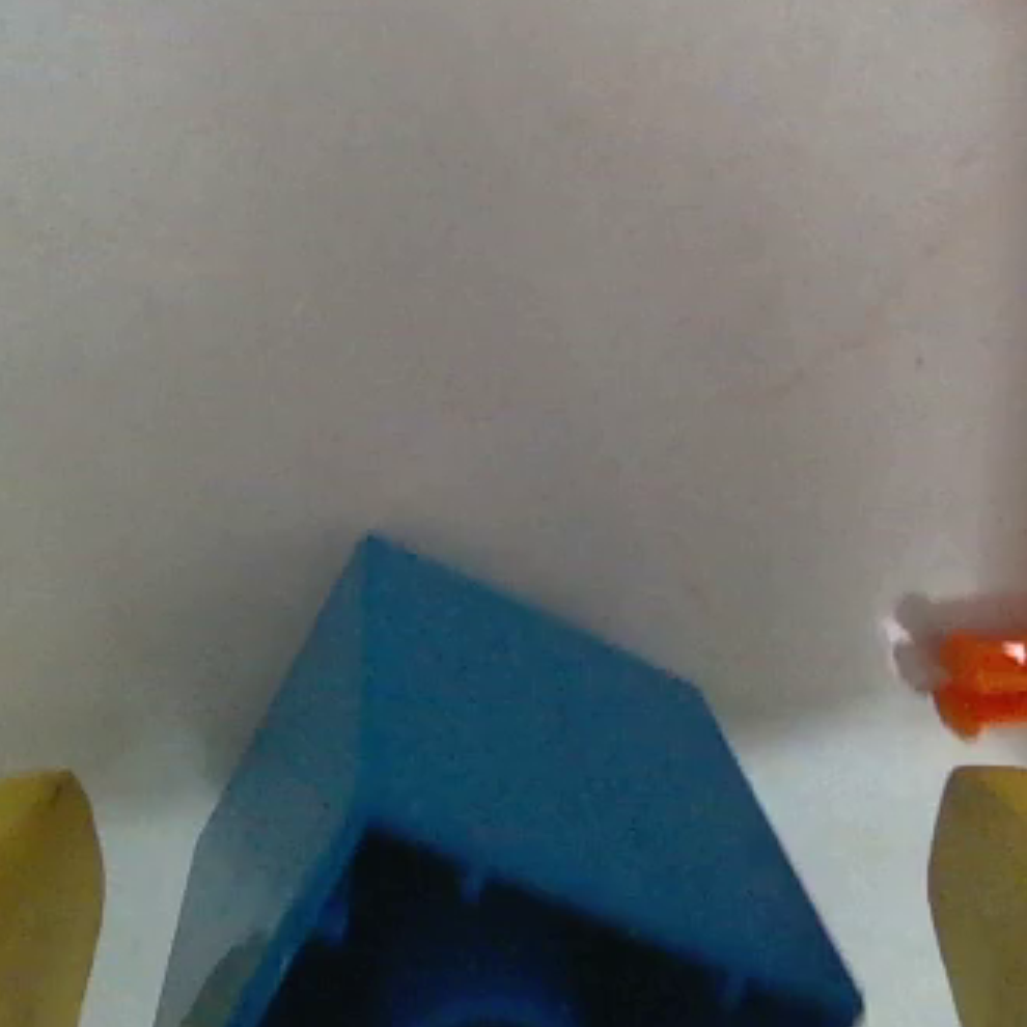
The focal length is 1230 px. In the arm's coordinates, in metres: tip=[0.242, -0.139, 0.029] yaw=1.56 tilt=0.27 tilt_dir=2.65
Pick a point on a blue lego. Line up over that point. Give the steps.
Blue lego: at (493, 863)
Where the gripper would land: (513, 833)
Gap right in the image ≈ -0.004 m
Gap up in the image ≈ 0.016 m, ignoring height (the point only appears below the landing spot because of the viewpoint)
Image right, in the arm's axes = (cos(yaw), sin(yaw)) = (cos(1.56), sin(1.56)) = (0.011, 1.000)
Image up, in the arm's axes = (-sin(yaw), cos(yaw)) = (-1.000, 0.011)
Move = gap right × image right + gap up × image up = -0.004 × (0.011, 1.000) + 0.016 × (-1.000, 0.011) = (-0.016, -0.004) m
Goal = tip + move = (0.242, -0.139) + (-0.016, -0.004) = (0.226, -0.143) m
Length of the move = √((-0.016)² + (-0.004)²) = 0.016 m
Lined up before the move (within 0.02 m)? 0.016 < 0.02, so yes
